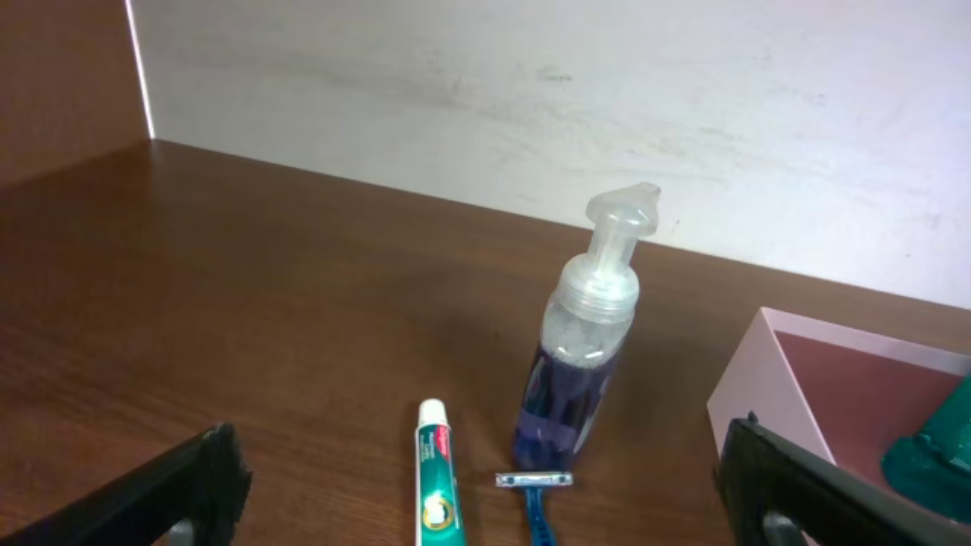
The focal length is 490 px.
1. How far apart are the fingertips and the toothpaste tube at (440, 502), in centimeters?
about 18.0 cm
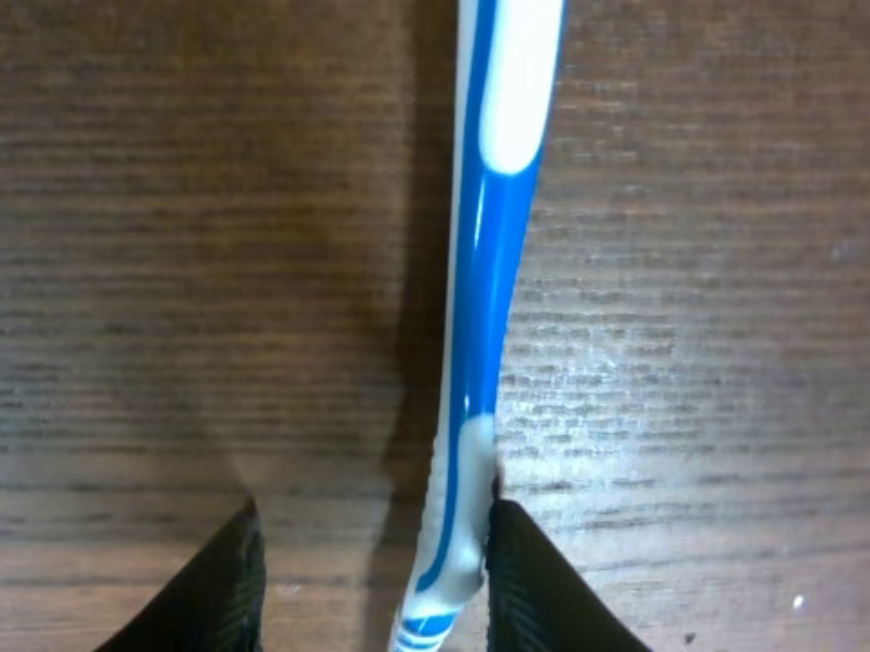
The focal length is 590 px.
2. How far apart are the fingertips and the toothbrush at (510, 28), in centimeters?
about 7.6 cm
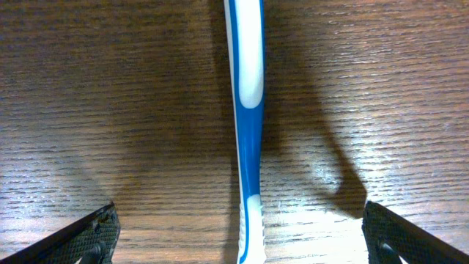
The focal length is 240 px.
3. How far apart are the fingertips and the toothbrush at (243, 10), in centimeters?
about 7.4 cm
